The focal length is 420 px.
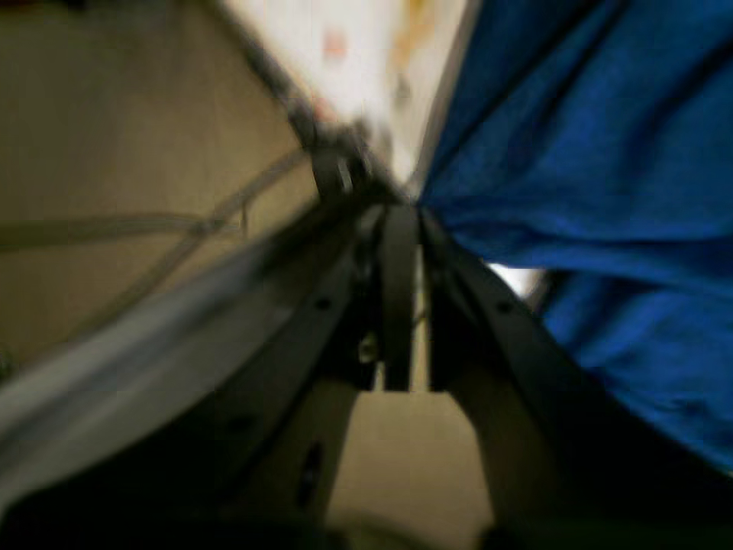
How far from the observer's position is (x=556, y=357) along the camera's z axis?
0.214 ft

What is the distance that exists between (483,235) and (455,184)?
0.063 ft

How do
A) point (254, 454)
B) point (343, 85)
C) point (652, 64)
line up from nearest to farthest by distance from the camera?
point (254, 454) → point (652, 64) → point (343, 85)

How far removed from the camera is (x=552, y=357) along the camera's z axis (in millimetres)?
65

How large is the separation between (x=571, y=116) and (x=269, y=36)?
0.104m

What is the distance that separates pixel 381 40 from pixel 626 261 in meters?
0.113

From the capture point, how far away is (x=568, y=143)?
0.125 m

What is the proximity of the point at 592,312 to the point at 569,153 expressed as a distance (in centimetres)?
6.1

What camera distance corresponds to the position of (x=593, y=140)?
125 millimetres

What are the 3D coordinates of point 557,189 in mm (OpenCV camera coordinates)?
(62, -28, 129)

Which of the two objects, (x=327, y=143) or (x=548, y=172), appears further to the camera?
(x=327, y=143)

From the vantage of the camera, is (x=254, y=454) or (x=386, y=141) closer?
(x=254, y=454)

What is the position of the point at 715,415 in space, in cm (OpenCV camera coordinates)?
(13.9, 5.6, 15.2)

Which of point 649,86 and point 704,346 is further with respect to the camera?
point 704,346

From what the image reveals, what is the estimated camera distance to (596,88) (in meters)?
0.120

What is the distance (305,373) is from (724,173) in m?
0.145

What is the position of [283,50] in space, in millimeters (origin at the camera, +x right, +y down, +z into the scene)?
(-28, -77, 147)

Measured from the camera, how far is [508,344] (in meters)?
0.068

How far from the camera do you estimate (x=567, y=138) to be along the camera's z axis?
12.5cm

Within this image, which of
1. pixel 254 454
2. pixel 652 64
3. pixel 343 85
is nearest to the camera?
pixel 254 454

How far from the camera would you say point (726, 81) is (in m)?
0.116

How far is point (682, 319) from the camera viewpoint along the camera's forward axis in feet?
0.480

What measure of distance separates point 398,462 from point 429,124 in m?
0.165
